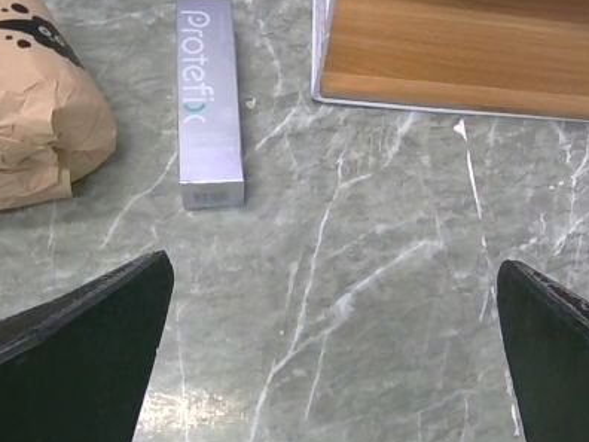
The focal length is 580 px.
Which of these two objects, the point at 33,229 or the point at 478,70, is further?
the point at 478,70

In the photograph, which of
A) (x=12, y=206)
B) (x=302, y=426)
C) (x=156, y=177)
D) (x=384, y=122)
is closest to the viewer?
(x=302, y=426)

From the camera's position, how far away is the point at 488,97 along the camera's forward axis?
48.4 cm

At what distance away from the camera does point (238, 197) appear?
1.380 feet

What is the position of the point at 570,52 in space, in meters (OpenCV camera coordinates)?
(0.257, -0.157, 0.514)

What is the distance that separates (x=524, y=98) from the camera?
1.596ft

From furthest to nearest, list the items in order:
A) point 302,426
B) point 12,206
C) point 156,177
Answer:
point 156,177, point 12,206, point 302,426

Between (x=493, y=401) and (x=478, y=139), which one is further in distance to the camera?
(x=478, y=139)

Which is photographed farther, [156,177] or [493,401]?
[156,177]

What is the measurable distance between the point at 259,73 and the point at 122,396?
39.6 cm

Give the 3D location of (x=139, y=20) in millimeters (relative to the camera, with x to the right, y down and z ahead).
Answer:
(-131, -170, 502)

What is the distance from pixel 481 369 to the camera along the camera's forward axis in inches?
15.56

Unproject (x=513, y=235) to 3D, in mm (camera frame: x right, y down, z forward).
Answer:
(172, 12, 442)

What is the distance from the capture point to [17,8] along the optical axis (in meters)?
0.372

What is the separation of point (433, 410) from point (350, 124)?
0.229m

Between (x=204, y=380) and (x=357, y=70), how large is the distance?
272mm

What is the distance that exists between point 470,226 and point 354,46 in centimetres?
18.3

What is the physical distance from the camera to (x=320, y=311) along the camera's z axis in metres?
0.405

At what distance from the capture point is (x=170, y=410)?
1.220 feet

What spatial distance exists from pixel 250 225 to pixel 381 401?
0.152m

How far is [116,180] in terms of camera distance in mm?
436

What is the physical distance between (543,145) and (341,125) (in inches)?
6.96

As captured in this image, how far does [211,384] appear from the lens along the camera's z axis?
380 mm
